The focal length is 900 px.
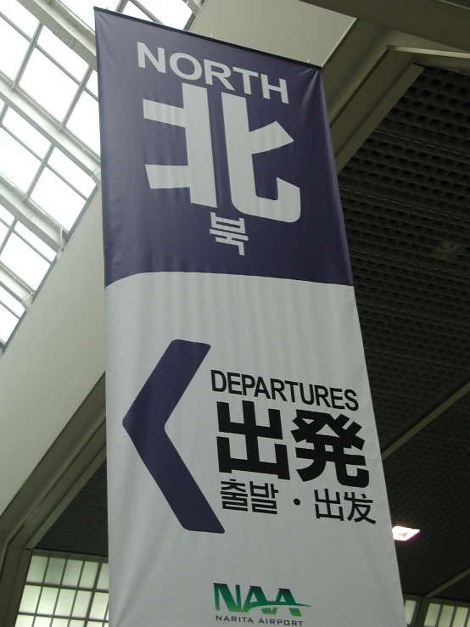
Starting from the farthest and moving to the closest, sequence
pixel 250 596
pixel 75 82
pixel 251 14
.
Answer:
pixel 75 82, pixel 251 14, pixel 250 596

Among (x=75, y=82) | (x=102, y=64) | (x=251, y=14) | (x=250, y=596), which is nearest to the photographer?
(x=250, y=596)

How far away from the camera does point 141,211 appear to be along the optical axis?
167 inches

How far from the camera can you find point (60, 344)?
11.6 metres

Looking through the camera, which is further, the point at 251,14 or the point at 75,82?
the point at 75,82

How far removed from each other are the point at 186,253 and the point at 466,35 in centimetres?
250

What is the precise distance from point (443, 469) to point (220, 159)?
373 inches

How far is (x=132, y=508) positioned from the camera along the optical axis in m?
3.45

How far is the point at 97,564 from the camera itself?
15727 millimetres

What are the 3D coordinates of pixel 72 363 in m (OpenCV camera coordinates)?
(-2.00, 0.61, 10.99)

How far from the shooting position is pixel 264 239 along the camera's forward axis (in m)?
4.41

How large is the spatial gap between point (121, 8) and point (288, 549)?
8.23 metres

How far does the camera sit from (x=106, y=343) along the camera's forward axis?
388 cm

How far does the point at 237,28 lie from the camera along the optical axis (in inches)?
287

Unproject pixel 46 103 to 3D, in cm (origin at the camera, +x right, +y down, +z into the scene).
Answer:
(-245, -272, 1162)

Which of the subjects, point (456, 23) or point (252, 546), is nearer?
point (252, 546)

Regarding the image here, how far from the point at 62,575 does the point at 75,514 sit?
2761 mm

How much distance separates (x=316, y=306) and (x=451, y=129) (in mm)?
3784

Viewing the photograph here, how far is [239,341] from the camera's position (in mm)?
3973

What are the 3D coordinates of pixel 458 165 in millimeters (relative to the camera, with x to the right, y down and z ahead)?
(1940, -1281, 7770)

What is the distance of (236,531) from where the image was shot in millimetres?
3475

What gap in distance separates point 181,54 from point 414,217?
13.2 feet
